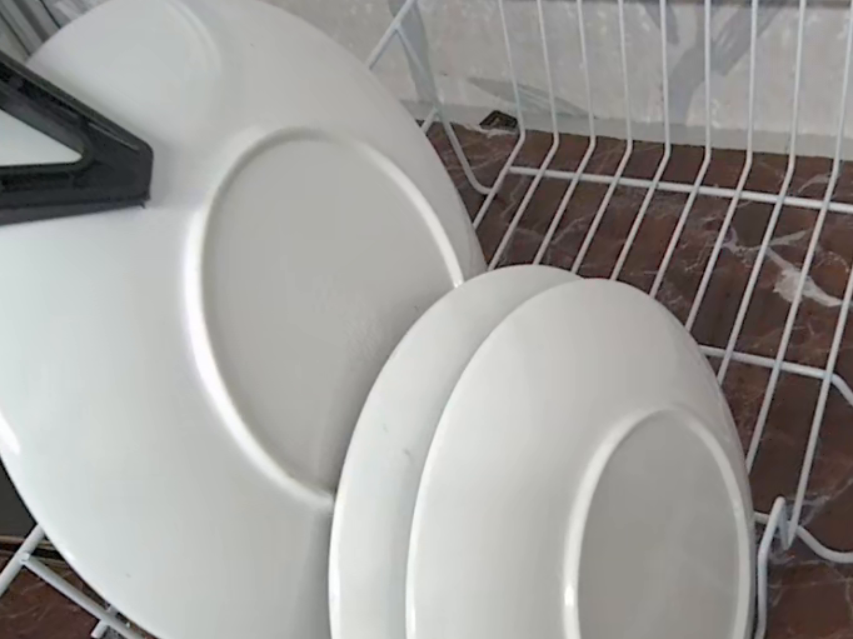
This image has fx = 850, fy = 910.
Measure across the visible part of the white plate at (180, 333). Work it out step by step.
Actual size ≈ 17.0 cm
Edge pixels: (93, 585), (309, 25)
Size in the image = √((309 − 93)² + (585 − 25)²) = 600 px
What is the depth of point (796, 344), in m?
0.459
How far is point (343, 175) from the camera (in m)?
0.252
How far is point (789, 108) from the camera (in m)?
0.555
